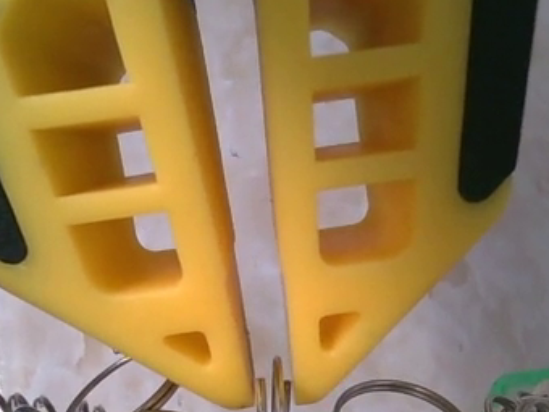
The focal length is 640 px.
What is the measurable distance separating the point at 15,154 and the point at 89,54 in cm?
2.1

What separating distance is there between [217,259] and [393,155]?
0.023 m

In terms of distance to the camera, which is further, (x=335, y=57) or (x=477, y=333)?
(x=477, y=333)

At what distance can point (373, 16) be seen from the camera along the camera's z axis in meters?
0.078

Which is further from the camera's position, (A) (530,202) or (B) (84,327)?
(A) (530,202)

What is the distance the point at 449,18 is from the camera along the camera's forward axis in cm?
6.4

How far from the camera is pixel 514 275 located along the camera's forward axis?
34.8 cm

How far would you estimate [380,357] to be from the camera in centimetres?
32.5

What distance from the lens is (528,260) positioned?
352 mm

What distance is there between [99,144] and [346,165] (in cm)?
3.2

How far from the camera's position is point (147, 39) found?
0.204ft

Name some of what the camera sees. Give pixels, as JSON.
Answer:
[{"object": "green key", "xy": [528, 388]}]

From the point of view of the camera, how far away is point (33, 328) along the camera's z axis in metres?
0.314

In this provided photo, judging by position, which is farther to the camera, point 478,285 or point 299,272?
point 478,285

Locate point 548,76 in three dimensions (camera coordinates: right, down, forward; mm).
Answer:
(169, -79, 397)

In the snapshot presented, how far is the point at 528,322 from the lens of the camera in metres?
0.339

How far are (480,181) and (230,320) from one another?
0.110 ft

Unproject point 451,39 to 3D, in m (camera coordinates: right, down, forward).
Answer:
(0.018, -0.016, 0.065)
